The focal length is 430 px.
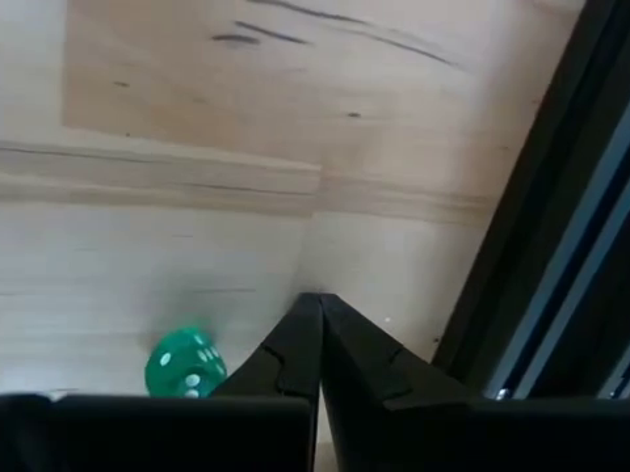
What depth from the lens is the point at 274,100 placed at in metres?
0.085

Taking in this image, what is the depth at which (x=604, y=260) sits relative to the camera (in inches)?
5.03

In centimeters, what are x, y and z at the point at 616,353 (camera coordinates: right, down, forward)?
(9.7, 3.8, 14.5)

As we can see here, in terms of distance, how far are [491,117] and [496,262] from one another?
4.0 centimetres

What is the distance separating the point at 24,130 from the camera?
0.230 feet

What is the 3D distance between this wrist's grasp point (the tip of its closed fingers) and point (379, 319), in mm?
20

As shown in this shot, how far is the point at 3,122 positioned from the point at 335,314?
7.2 cm

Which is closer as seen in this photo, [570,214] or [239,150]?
[239,150]

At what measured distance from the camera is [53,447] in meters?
0.033

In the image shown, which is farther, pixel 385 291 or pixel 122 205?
pixel 385 291

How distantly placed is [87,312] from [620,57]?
0.136 meters

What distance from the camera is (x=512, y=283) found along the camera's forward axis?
4.82 inches

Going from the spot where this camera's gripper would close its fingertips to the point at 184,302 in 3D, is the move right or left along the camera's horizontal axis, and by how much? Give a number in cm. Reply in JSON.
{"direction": "left", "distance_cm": 3.1}

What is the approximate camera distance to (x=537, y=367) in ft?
0.445

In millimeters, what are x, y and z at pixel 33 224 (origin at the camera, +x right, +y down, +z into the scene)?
(-54, -2, 77)

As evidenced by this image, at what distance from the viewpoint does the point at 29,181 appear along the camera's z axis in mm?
74

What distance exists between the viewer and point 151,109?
0.252 feet

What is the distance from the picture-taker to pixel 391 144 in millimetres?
99

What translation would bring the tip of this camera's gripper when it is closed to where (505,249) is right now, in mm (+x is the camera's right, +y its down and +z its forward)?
(51, -15, 12)

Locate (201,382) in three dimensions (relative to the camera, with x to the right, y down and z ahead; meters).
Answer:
(-0.025, 0.032, 0.092)

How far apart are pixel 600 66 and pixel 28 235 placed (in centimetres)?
13.3

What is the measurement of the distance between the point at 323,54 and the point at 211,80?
0.075 feet

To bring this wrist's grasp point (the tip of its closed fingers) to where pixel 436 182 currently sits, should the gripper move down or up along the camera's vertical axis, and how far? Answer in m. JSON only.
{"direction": "up", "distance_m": 0.032}
